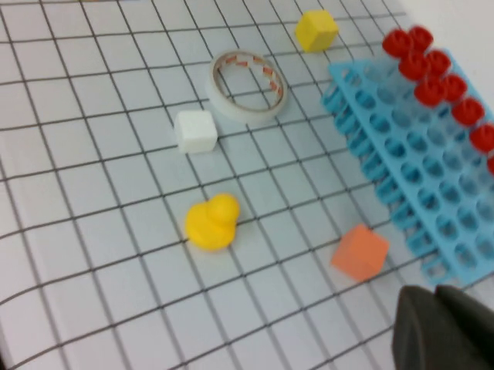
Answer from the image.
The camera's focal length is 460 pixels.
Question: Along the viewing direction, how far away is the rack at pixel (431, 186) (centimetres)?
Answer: 48.1 cm

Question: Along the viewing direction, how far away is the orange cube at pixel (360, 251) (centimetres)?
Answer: 42.9 cm

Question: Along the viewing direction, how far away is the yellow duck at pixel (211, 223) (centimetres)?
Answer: 40.9 cm

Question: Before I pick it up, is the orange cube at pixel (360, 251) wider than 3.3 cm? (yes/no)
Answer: yes

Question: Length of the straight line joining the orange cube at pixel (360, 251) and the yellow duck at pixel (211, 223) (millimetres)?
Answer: 139 mm

